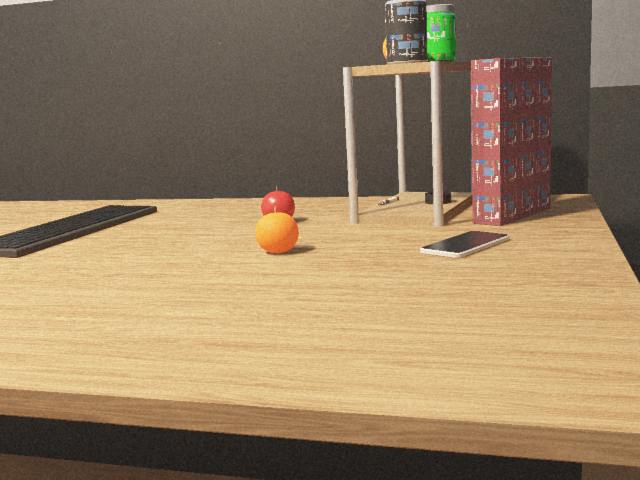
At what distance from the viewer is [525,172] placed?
51.11 inches

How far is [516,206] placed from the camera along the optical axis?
1286 mm

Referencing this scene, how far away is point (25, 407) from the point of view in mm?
665

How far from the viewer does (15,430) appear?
2.36 m

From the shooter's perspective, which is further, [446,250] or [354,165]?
[354,165]

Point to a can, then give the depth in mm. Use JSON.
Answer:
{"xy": [406, 31], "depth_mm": 1267}

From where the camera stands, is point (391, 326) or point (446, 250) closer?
point (391, 326)

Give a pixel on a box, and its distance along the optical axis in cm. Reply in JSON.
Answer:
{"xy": [510, 138], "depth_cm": 124.5}

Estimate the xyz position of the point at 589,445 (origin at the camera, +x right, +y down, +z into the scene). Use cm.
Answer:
(19.8, 15.1, 53.1)

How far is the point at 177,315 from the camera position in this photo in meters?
0.85

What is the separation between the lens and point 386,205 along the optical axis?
1432 millimetres

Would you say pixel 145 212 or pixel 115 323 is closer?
pixel 115 323

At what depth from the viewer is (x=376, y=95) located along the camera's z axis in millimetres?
1815

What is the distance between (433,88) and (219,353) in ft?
2.28

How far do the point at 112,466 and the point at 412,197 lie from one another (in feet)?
4.57

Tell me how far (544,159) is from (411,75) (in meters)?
0.54

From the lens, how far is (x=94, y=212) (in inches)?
60.86

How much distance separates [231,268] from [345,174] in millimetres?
870

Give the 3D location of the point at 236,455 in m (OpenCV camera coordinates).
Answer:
(-0.249, 0.643, 2.156)
